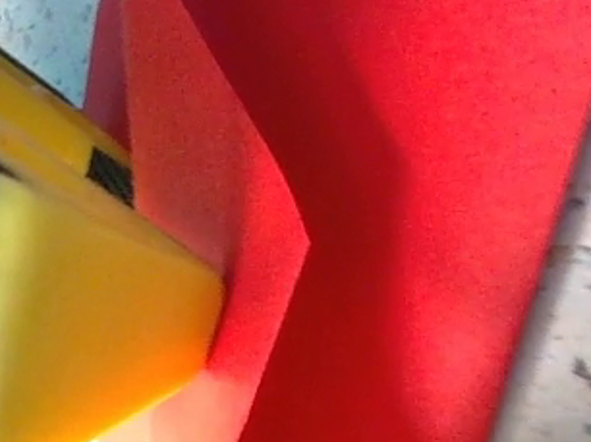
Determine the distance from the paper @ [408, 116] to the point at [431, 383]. 3.2cm.
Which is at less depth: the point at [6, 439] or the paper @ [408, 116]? The point at [6, 439].
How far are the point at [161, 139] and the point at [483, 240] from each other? 4.9cm.
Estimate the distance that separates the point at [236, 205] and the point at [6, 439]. 4.5cm.
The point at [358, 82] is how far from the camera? 9.9cm.
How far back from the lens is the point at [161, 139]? 11.1cm.
